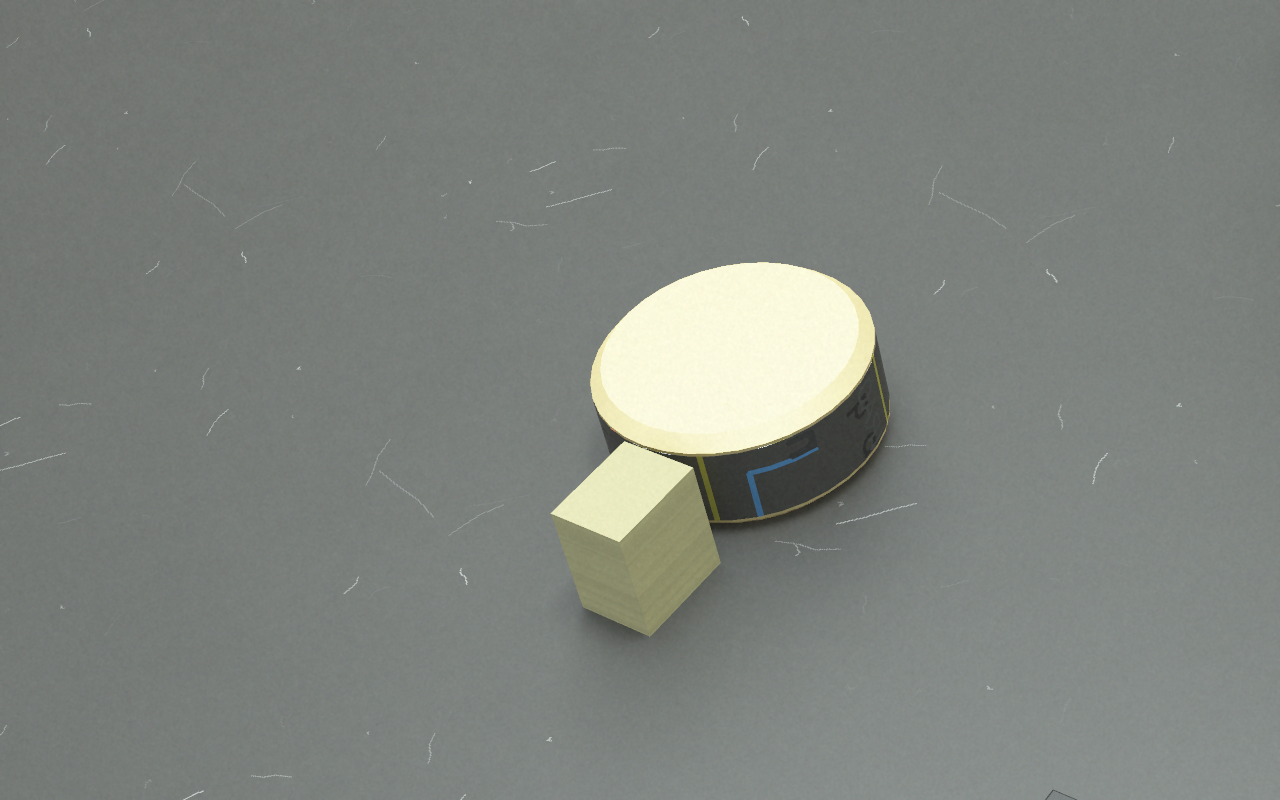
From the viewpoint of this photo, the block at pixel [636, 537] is 68.7 centimeters away.
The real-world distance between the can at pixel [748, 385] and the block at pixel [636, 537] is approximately 6.3 centimeters.
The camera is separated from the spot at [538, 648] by 71.1 centimeters.
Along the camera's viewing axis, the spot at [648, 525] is 68.9 centimeters out.
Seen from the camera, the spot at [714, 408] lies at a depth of 71.8 centimeters.
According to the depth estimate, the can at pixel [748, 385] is 72.2 centimeters from the camera.
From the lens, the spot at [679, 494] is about 69.6 centimeters away.
